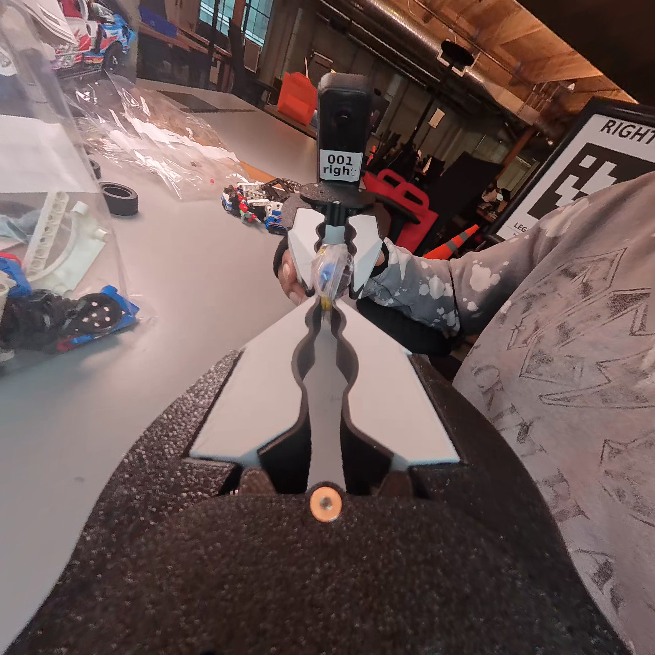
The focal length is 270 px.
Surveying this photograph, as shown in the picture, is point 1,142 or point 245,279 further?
point 245,279

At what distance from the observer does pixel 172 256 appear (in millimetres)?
334

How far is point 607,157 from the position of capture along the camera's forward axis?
0.530m

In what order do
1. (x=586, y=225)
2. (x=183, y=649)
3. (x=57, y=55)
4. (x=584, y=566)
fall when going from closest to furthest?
1. (x=183, y=649)
2. (x=584, y=566)
3. (x=586, y=225)
4. (x=57, y=55)

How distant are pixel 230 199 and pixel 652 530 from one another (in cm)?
58.5

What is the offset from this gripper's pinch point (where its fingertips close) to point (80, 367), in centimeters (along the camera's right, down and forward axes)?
(-17.9, 4.3, 4.7)

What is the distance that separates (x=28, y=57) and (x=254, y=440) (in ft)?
0.785

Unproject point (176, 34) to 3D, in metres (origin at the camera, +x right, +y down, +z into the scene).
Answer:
(-1.532, -2.976, 2.795)

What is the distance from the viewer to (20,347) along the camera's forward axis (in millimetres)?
171

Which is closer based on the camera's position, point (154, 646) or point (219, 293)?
point (154, 646)

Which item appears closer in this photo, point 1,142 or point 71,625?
point 71,625

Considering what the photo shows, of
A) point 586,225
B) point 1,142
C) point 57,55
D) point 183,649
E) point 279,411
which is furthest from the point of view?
point 57,55

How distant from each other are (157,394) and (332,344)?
0.195 metres

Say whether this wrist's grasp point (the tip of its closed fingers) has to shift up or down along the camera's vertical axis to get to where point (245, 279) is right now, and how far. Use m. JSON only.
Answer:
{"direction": "up", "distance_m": 0.050}

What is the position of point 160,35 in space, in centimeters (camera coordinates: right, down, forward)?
(-148.4, -259.2, 243.7)

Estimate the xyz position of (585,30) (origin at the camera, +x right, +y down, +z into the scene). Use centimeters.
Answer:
(262.5, -301.8, 279.6)

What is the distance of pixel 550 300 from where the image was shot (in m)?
0.278

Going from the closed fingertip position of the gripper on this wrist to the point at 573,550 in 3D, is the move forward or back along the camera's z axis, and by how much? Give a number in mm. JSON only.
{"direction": "forward", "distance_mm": 34}

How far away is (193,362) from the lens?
0.793 feet

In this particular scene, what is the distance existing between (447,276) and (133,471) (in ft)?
1.500

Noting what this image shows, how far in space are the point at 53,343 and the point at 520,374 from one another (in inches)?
15.07

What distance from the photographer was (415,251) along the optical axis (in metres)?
1.262

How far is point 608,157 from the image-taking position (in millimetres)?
530

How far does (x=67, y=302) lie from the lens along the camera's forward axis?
19.0 centimetres

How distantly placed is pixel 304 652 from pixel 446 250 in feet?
8.687

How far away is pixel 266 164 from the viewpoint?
73.5 cm

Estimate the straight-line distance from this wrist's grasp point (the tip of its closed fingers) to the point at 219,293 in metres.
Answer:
0.214
